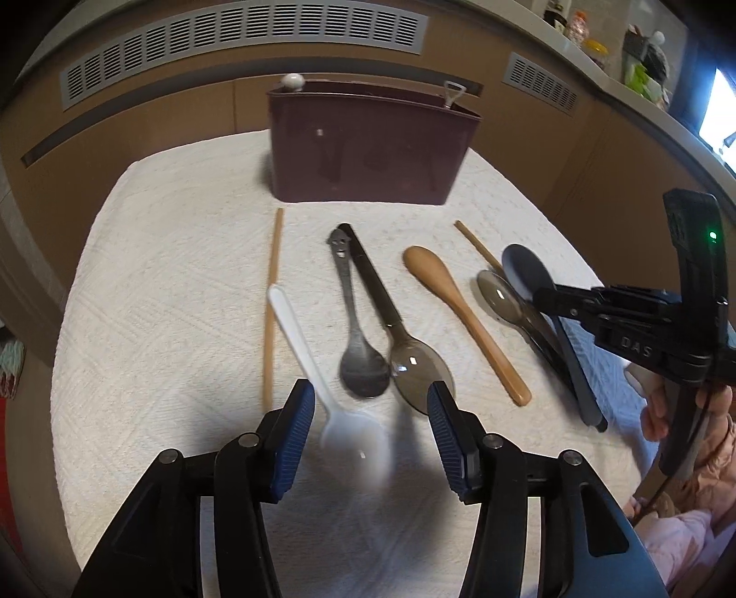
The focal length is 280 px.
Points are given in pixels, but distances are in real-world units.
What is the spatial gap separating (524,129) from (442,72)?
0.884 ft

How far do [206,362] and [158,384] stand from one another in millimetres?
35

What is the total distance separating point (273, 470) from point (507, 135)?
701 mm

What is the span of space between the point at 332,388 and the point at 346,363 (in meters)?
0.017

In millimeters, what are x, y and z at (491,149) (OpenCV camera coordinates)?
(275, -365, 520)

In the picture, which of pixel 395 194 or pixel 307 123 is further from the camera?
pixel 395 194

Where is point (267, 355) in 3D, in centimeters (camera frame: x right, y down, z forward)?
(-5.8, 2.5, 15.3)

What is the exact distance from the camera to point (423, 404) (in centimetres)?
14.3

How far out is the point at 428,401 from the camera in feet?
0.382

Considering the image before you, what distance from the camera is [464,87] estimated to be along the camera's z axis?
1.226ft

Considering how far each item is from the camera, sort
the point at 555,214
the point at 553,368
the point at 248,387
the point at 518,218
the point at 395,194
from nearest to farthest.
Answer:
the point at 248,387, the point at 553,368, the point at 395,194, the point at 518,218, the point at 555,214

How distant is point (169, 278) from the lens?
6.72 inches

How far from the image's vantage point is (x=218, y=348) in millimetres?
150

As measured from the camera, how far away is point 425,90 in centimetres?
37.6

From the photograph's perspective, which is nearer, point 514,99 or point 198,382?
point 198,382

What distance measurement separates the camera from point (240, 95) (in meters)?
0.295

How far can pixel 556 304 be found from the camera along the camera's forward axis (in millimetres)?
174

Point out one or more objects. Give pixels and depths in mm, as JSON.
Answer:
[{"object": "maroon utensil holder", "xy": [368, 152], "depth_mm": 212}, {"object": "wooden spoon", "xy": [460, 313], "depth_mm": 190}, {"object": "metal spoon", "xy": [354, 331], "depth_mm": 172}, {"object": "cloth", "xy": [161, 322], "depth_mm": 151}, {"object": "white plastic spoon", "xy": [356, 446], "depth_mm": 132}, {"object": "white knob", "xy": [293, 82], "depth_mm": 186}]
